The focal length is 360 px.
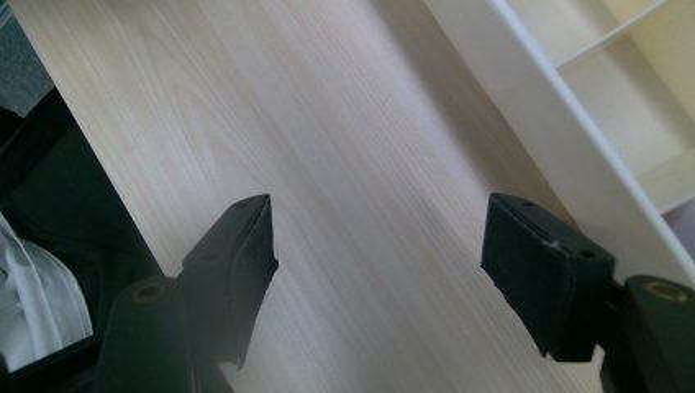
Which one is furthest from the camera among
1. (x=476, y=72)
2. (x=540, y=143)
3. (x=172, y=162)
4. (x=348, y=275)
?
(x=172, y=162)

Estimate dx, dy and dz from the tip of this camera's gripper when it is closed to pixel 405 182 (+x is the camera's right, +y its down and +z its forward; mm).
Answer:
(21, -13, 67)

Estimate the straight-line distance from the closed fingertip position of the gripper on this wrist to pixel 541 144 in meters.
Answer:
0.075

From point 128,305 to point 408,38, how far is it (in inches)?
6.54

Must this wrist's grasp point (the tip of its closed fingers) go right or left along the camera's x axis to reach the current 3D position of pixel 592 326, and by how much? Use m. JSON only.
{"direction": "right", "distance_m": 0.039}

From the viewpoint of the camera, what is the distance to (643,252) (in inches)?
3.60

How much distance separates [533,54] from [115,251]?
36.1 centimetres

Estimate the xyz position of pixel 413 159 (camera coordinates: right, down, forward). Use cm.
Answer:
(3.3, -1.8, 17.8)

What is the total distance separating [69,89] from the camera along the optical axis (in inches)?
8.76

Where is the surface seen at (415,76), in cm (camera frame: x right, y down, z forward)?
(3.4, -6.0, 17.7)

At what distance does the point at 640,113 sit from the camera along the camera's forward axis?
154mm

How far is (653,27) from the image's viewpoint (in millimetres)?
147

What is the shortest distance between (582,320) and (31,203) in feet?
1.433

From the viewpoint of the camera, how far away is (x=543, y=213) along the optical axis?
8.5cm

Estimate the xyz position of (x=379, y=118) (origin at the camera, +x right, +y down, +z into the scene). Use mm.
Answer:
(17, -39, 181)

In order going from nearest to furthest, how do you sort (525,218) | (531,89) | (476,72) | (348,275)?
(525,218) < (531,89) < (476,72) < (348,275)

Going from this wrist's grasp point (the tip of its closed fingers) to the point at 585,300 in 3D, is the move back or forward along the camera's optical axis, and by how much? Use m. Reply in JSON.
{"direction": "back", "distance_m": 0.045}

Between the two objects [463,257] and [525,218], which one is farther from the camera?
[463,257]

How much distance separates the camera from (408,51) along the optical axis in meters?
0.177

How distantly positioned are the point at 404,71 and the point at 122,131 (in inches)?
6.74

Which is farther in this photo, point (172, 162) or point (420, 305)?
point (172, 162)

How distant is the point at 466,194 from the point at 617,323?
0.111m

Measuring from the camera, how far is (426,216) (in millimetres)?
177

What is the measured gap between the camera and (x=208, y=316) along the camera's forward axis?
6.8cm

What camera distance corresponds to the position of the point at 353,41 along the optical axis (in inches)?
7.23

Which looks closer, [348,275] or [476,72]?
[476,72]

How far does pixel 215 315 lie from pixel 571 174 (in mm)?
121
